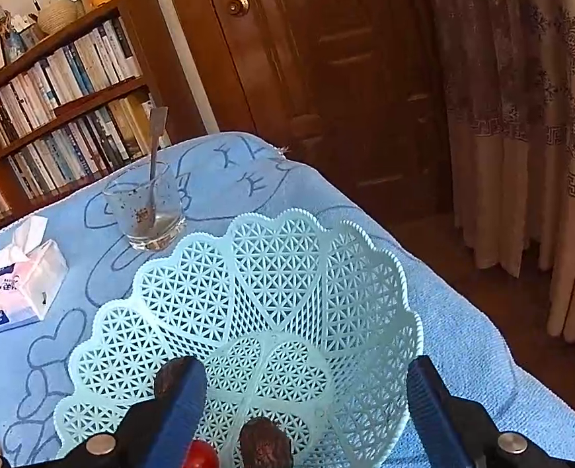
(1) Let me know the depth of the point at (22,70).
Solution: 44.8 inches.
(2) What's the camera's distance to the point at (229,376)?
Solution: That's 9.6 inches.
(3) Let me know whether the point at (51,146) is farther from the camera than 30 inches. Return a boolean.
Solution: True
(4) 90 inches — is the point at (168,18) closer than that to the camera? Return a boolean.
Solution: True
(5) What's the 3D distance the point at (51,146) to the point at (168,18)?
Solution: Somewhere around 24.5 inches.
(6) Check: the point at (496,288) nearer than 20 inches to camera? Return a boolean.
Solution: False
